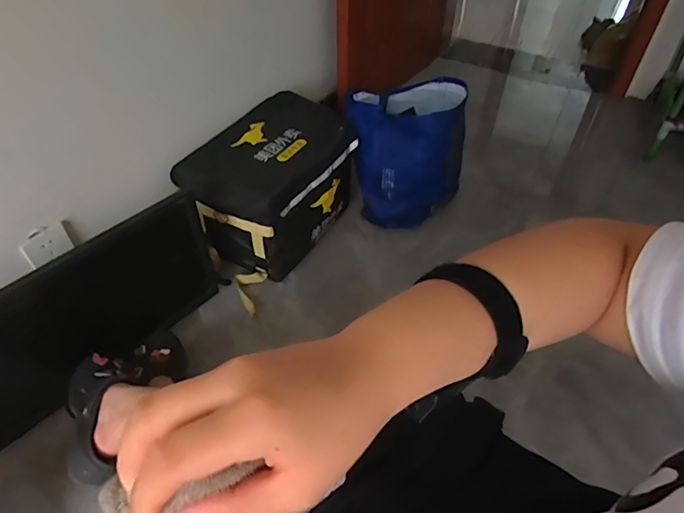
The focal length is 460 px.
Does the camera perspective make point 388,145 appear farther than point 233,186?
Yes

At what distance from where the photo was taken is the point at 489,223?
4.710 feet

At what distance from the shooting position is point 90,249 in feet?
2.828

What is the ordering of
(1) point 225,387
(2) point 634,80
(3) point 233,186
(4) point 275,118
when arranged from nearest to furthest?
(1) point 225,387
(3) point 233,186
(4) point 275,118
(2) point 634,80

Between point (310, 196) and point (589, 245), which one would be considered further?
point (310, 196)

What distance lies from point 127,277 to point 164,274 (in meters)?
0.071

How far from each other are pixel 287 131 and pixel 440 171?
0.423 m

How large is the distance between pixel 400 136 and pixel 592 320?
2.961 feet

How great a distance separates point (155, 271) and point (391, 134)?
2.102 feet

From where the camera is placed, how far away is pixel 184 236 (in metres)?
0.923

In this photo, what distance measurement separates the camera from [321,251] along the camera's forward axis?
48.87 inches

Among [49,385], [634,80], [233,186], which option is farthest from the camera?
[634,80]

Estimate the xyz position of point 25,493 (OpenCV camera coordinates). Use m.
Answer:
(-0.566, 0.425, 0.831)

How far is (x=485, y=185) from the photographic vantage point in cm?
142.9

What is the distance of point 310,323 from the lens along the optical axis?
49.10 inches

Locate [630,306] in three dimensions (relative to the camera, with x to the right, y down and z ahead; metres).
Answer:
(0.176, 0.030, 0.281)

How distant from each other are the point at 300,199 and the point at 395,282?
38.0cm

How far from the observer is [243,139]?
1.148 meters

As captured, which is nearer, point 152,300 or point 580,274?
point 580,274

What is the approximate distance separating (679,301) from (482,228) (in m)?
1.204

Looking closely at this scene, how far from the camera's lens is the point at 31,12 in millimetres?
879

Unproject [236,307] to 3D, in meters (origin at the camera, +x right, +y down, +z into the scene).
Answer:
(-0.270, 0.130, 1.186)

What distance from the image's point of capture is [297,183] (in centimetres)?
111.3
